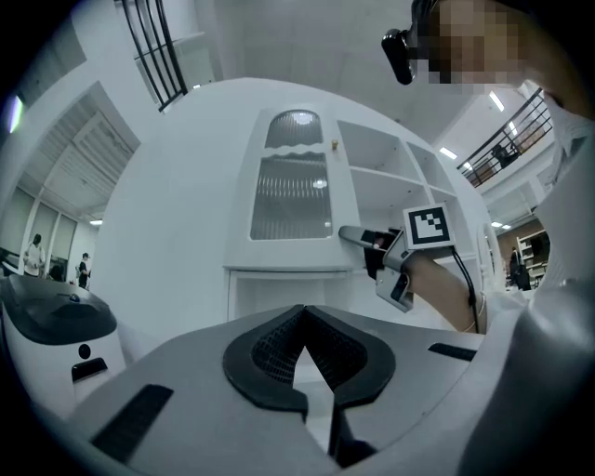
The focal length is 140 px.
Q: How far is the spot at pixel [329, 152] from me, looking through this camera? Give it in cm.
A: I'd say 39.1 cm.
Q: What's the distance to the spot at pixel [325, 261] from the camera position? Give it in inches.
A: It's about 11.9 in away.
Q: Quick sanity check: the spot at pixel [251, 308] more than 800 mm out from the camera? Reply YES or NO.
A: NO
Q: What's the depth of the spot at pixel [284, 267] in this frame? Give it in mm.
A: The depth is 292 mm.
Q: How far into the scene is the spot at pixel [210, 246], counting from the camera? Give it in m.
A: Roughly 0.534 m from the viewpoint.
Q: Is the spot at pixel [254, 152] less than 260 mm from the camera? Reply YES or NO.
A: NO
